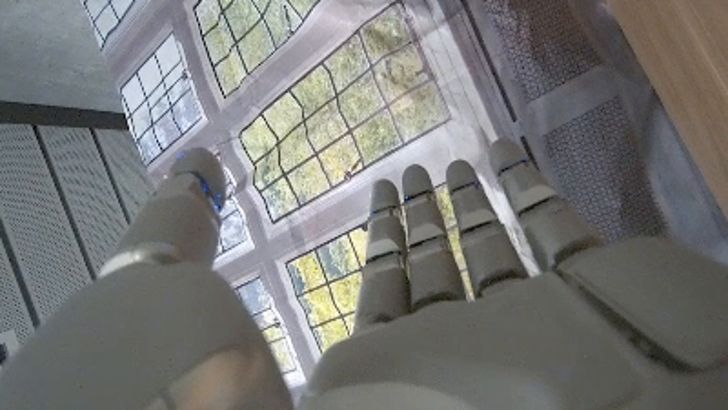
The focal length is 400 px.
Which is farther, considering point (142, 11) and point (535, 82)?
point (142, 11)

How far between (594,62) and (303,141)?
0.405 meters

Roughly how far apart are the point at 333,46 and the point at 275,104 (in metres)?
0.135

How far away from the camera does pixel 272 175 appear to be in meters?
0.675

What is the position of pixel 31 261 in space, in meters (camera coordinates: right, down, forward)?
(-1.076, 0.169, 1.330)

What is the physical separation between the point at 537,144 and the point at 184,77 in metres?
0.621

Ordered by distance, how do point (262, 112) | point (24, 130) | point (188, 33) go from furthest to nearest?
1. point (24, 130)
2. point (188, 33)
3. point (262, 112)

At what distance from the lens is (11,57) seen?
1.263m

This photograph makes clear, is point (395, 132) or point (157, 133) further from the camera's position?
point (157, 133)

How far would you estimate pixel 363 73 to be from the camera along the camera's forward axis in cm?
56.3

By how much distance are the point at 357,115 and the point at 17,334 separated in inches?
51.81

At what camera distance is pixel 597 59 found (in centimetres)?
48.4

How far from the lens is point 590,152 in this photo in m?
0.488

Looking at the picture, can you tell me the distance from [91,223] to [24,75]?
487mm

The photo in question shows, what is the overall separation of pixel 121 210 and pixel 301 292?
1248 millimetres

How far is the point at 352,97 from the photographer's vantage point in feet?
1.889

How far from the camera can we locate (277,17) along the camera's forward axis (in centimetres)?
61.9

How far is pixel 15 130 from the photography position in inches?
55.55

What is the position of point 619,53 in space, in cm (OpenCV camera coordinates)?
(30.9, -16.7, 48.5)

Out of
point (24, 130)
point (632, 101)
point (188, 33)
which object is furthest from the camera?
point (24, 130)

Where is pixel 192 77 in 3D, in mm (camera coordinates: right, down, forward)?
(-313, -213, 746)

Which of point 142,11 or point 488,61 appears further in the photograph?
point 142,11

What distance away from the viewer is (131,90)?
2.763 ft
